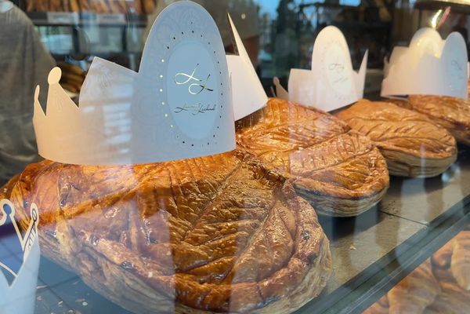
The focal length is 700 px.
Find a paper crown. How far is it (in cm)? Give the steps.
Pixel: (327, 74)
Opposite edges: (304, 104), (348, 49)
Apparent size = sqrt((348 - 304)^2 + (104 - 49)^2) = 70 px
True size ≈ 10.6 cm
Depth = focal length * true size / apparent size = 700 * 10.6 / 70 = 106.0 cm
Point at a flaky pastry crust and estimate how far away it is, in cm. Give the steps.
Pixel: (403, 137)
Opposite edges: (348, 107), (450, 164)
Apparent size = sqrt((450 - 348)^2 + (164 - 107)^2) = 117 px
True size ≈ 17.4 cm
Depth = focal length * true size / apparent size = 700 * 17.4 / 117 = 104.1 cm
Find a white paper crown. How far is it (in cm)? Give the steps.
Pixel: (244, 80)
Opposite edges: (229, 14), (250, 114)
Apparent size = sqrt((250 - 229)^2 + (114 - 14)^2) = 102 px
True size ≈ 13.1 cm
Depth = focal length * true size / apparent size = 700 * 13.1 / 102 = 89.9 cm
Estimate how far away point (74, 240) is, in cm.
70.6
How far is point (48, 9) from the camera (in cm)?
75.8
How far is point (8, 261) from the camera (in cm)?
66.5
